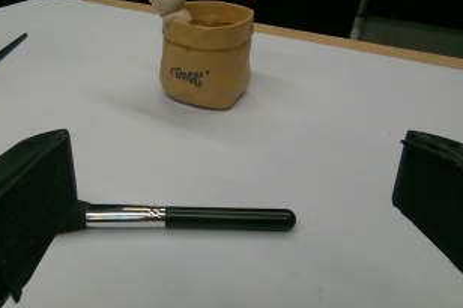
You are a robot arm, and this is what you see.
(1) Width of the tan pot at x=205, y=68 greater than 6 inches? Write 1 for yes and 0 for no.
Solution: 0
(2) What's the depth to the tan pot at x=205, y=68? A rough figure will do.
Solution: 27 centimetres
